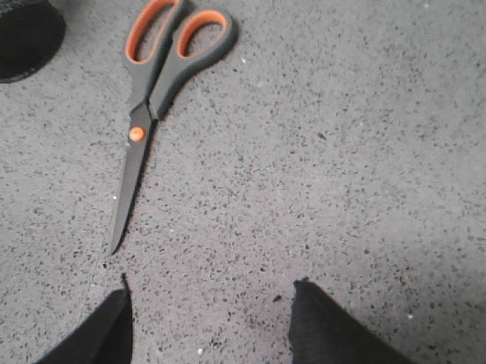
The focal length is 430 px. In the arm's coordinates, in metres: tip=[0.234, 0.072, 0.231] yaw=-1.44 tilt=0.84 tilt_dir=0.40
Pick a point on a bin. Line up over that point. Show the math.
Bin: at (2, 36)
Spot straight below the gripper: (282, 355)
Error right in the picture ≈ -0.179 m
Error up in the picture ≈ 0.228 m
Picture right, in the arm's axes = (cos(yaw), sin(yaw)) = (cos(-1.44), sin(-1.44)) = (0.130, -0.991)
Picture up, in the arm's axes = (-sin(yaw), cos(yaw)) = (0.991, 0.130)
Move = error right * picture right + error up * picture up = -0.179 * (0.130, -0.991) + 0.228 * (0.991, 0.130) = (0.203, 0.207) m
Target = tip + move = (0.234, 0.072) + (0.203, 0.207) = (0.437, 0.279) m
Distance to move = sqrt(0.203^2 + 0.207^2) = 0.290 m
Lined up before moving (within 0.02 m)? 0.290 >= 0.02, so no
